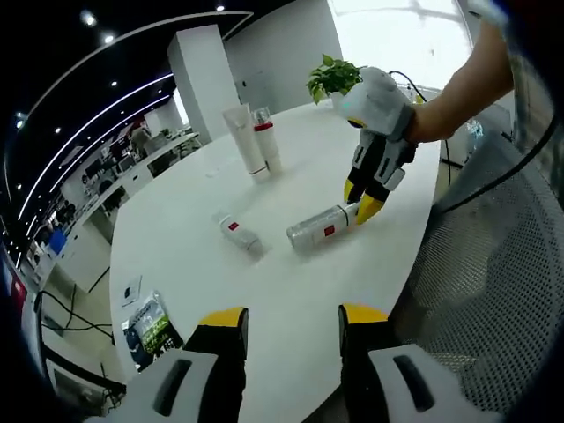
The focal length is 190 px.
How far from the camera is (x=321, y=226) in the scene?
24.7 centimetres

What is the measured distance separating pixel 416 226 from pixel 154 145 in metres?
3.65

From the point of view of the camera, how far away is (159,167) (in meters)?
2.48

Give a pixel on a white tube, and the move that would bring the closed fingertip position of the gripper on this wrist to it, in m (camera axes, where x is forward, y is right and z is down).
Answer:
[244, 139], offset (0.225, -0.092, -0.221)

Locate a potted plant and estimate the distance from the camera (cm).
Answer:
[335,79], 79.0 cm

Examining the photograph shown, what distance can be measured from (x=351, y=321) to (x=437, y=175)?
40.2cm

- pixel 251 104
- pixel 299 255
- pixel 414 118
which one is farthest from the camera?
pixel 251 104

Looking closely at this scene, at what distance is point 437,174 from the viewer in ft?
1.03

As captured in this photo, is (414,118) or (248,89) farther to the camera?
(248,89)

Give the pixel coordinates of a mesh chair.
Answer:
(493, 300)

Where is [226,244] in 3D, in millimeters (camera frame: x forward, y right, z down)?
(298, -106, 37)

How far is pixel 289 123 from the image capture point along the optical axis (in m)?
0.86

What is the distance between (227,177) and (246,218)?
0.745 feet

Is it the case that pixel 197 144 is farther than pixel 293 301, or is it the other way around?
pixel 197 144

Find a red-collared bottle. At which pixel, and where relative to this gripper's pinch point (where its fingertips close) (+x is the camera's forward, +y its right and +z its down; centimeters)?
[267,139], offset (24.9, -4.7, -22.9)

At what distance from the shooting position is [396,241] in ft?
0.74

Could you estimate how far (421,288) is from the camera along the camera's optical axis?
16.7 centimetres

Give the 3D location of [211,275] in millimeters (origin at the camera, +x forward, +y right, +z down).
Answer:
(256, -120, 80)

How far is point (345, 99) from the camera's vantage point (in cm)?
17.9

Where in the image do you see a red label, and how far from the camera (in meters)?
[234, 227], 0.280 meters

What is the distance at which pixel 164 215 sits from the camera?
445 mm

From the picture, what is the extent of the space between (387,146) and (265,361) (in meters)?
0.28
